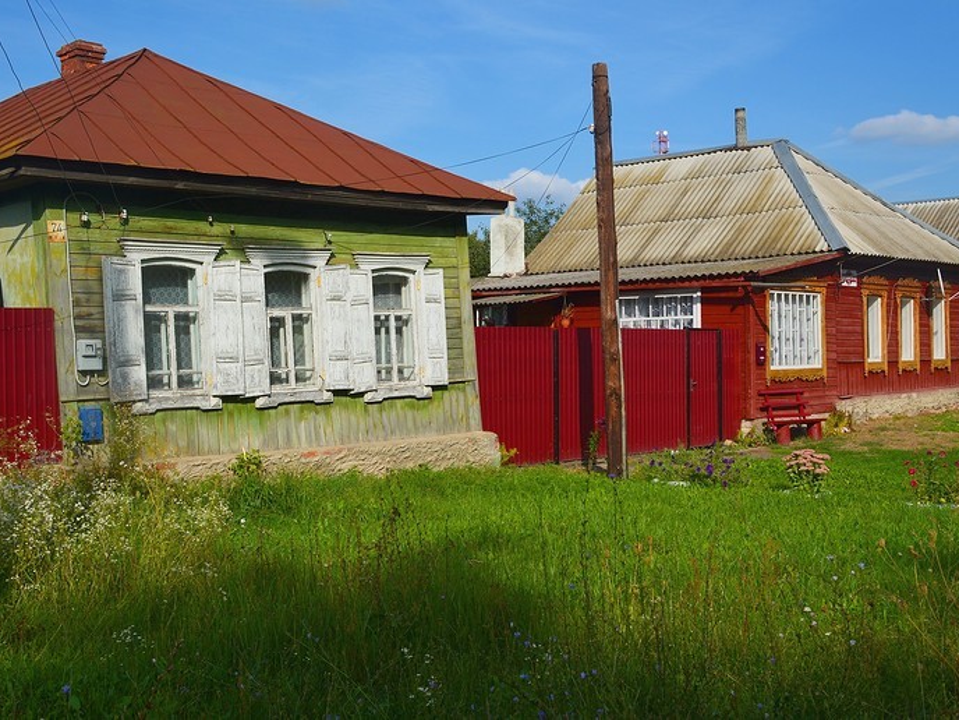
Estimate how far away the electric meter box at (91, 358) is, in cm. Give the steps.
Opposite edges: (89, 338), (89, 372)
Real span ≈ 33.6 cm
Span in pixels = 372 - 338 = 34 px
Focal length ≈ 1100 px
Distance from the camera = focal length × real span / span in pixels = 1100 × 33.6 / 34 = 1087.1 cm
